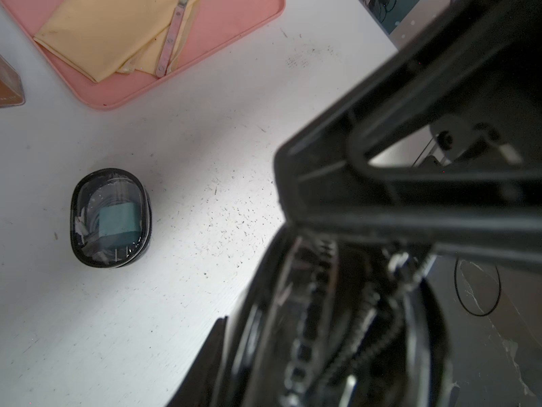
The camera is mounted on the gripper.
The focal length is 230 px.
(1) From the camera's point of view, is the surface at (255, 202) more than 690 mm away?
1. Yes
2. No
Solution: 2
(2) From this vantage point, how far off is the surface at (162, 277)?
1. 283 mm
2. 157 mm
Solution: 1
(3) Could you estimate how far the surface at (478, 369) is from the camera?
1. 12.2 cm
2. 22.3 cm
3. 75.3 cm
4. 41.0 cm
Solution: 4
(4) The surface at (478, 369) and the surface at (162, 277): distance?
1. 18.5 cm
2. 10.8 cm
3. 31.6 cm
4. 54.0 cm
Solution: 4
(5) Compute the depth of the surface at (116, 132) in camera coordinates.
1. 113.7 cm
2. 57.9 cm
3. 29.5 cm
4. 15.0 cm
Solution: 3
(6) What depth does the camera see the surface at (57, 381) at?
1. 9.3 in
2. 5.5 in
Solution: 1
